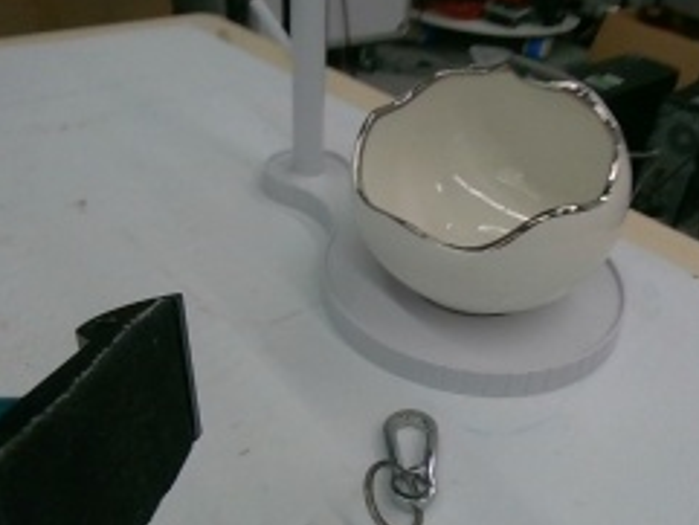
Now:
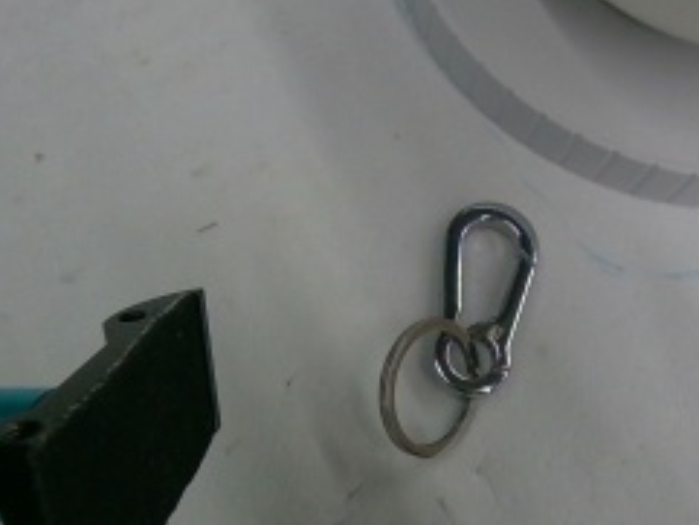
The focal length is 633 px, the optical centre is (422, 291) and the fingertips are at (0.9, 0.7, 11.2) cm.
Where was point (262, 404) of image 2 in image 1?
out of view
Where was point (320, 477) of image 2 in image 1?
out of view
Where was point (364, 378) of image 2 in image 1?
[352, 511]
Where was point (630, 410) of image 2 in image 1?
[515, 503]
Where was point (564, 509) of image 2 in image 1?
out of view
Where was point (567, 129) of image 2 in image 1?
[436, 364]
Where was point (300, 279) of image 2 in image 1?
[303, 468]
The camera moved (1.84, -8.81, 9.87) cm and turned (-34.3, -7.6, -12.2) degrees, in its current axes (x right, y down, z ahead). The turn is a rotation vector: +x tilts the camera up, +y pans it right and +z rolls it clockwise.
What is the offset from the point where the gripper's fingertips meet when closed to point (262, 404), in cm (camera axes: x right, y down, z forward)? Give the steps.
In image 1: out of view, so can't triangulate
Depth by eye ≈ 14.1 cm
Right of the camera = (x - centre x) · depth / focal length = (262 - 422) · 14.1 / 633 = -3.6 cm
Down from the camera = (y - centre y) · depth / focal length = (404 - 291) · 14.1 / 633 = 2.5 cm
Offset = (right, down, depth) - fingertips = (-3.6, 2.5, 14.1) - (0.9, 0.7, 11.2) = (-4.5, 1.8, 2.9) cm
Between the fingers? no
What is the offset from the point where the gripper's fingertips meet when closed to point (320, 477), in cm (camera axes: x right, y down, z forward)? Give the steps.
In image 1: out of view, so can't triangulate
Depth by eye ≈ 13.8 cm
Right of the camera = (x - centre x) · depth / focal length = (320 - 422) · 13.8 / 633 = -2.2 cm
Down from the camera = (y - centre y) · depth / focal length = (477 - 291) · 13.8 / 633 = 4.1 cm
Offset = (right, down, depth) - fingertips = (-2.2, 4.1, 13.8) - (0.9, 0.7, 11.2) = (-3.1, 3.4, 2.6) cm
Between the fingers? no
